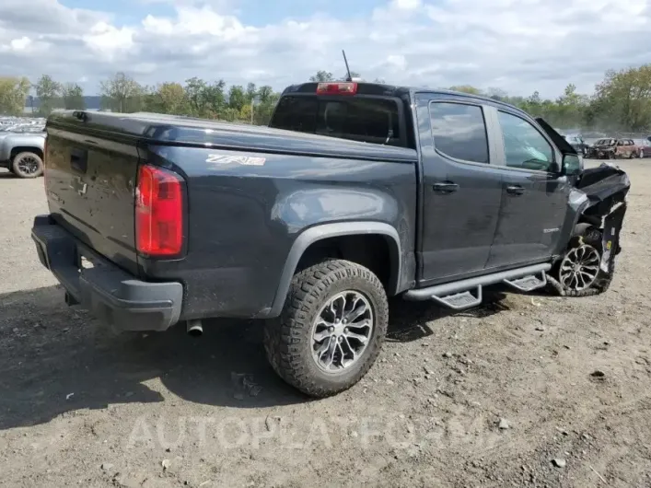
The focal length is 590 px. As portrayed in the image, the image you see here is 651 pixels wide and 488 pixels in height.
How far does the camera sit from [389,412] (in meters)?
3.61

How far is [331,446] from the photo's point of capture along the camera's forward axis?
3.23m

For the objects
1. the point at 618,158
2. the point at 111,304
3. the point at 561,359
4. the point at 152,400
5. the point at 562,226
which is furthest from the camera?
the point at 618,158

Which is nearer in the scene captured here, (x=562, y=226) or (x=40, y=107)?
(x=562, y=226)

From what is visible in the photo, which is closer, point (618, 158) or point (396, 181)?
point (396, 181)

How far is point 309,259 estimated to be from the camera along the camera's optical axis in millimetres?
3704

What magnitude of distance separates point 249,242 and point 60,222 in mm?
1740

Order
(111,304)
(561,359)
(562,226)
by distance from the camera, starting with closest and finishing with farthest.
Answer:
(111,304), (561,359), (562,226)

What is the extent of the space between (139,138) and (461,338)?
3.04 m

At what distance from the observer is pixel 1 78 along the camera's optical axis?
57.7m

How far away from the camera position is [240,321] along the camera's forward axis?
4.80 meters

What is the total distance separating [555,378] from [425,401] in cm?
105

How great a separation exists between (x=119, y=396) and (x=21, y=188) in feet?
35.2

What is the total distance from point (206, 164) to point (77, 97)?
117 ft

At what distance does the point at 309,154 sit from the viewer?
3361 mm

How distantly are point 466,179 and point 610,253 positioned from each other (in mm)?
2783

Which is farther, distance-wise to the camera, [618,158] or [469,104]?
[618,158]

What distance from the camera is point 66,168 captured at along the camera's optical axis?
3844mm

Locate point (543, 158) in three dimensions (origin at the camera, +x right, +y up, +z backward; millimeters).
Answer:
(1907, 745, -5174)

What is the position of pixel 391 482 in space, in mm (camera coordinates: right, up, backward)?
(331, -1193, -2950)

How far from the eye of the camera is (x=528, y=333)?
16.3 feet

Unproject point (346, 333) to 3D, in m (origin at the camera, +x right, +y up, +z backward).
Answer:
(0.14, -0.57, -3.77)

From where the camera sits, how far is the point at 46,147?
13.8ft
